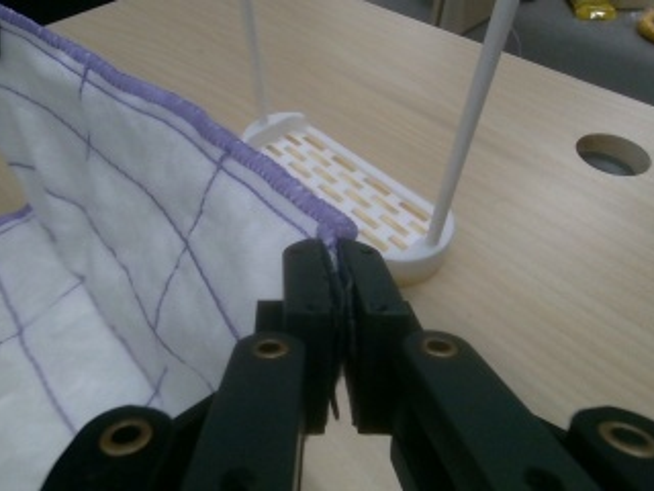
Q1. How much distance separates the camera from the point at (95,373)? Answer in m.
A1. 0.224m.

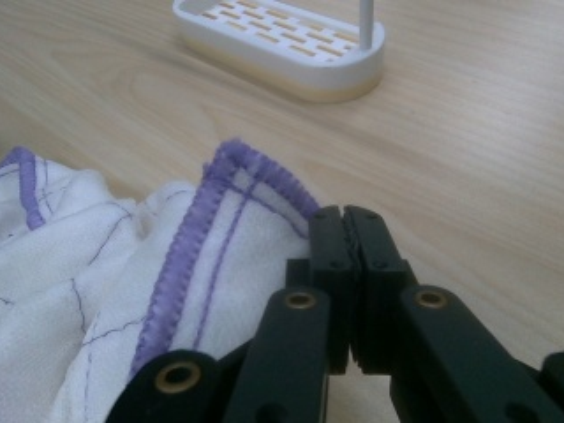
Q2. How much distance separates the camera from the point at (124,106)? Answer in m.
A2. 0.252m.

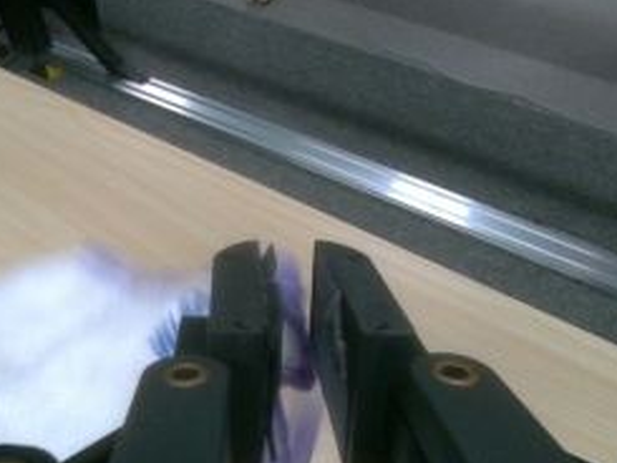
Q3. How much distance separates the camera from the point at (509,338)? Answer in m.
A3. 0.329m.

